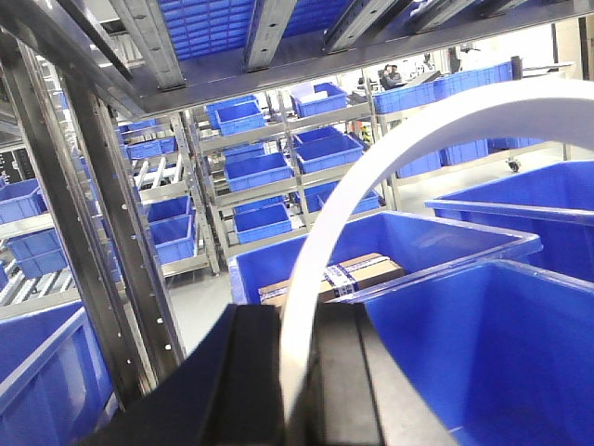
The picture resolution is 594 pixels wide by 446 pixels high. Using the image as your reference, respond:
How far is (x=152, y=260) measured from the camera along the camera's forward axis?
746 mm

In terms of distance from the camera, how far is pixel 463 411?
493mm

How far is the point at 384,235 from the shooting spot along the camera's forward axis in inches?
38.17

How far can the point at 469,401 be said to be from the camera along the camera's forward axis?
492 mm

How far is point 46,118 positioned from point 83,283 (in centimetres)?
24.5

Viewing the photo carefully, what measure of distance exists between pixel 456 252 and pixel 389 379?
65.1cm

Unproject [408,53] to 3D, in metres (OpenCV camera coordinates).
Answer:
(0.226, -0.272, 0.841)

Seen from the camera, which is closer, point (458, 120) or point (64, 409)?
point (458, 120)

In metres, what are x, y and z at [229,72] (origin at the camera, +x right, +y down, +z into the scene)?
(-0.099, -0.225, 0.796)

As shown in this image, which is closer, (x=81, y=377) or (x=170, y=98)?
(x=81, y=377)

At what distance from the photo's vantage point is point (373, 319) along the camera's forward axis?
483 mm

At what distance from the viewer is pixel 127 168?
0.717 metres

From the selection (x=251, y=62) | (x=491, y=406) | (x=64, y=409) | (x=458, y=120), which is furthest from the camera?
(x=251, y=62)

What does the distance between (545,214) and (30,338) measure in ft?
2.905

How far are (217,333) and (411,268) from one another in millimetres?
810

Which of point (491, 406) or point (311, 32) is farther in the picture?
point (311, 32)

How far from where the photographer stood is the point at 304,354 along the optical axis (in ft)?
0.293

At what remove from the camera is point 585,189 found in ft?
3.182

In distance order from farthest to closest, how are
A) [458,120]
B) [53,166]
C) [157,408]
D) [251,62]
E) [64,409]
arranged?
1. [251,62]
2. [53,166]
3. [64,409]
4. [458,120]
5. [157,408]

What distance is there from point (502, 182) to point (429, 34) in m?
0.377

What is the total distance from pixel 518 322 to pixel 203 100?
582 mm

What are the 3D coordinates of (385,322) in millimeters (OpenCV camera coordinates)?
(106, 130, 485)

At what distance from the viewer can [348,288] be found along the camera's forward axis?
801mm
